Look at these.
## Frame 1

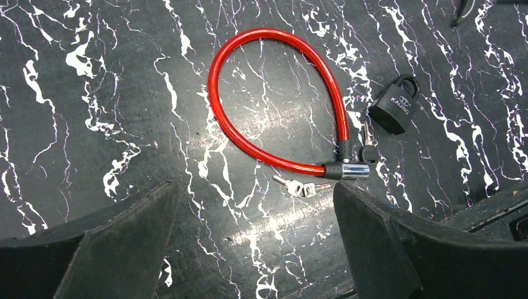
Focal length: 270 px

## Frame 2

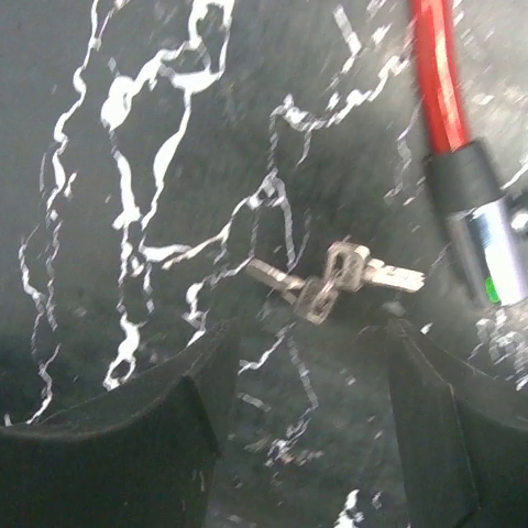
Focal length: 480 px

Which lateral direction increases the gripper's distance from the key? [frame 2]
Left.
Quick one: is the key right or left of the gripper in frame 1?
Right.
